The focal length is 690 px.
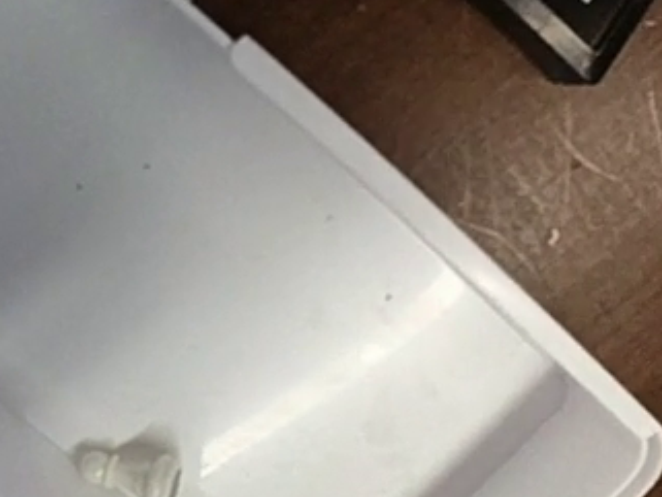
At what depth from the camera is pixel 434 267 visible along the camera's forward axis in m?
0.16

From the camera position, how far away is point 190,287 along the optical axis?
6.14 inches

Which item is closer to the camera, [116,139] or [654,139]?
[116,139]

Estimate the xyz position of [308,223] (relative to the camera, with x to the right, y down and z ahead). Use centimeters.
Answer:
(-0.5, -0.6, 15.7)

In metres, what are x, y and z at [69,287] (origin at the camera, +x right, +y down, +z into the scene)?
(-0.060, 0.010, 0.151)

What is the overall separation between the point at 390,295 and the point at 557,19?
0.07 metres

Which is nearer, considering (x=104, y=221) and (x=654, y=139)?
(x=104, y=221)

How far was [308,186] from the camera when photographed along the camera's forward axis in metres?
0.15

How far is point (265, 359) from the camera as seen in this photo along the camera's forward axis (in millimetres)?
163

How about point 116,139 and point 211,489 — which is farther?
point 211,489

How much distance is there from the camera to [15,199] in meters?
0.14

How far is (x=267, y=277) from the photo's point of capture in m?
0.16

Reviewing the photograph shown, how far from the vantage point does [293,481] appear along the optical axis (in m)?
0.17

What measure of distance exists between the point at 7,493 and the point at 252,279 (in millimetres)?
73

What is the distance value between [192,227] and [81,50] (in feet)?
0.15

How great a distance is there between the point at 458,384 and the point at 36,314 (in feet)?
0.35

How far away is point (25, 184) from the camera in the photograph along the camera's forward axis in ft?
0.47

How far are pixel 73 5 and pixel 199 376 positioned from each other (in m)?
0.09

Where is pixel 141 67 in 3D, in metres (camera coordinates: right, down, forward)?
(-0.041, -0.039, 0.142)

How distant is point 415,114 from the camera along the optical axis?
0.16 metres
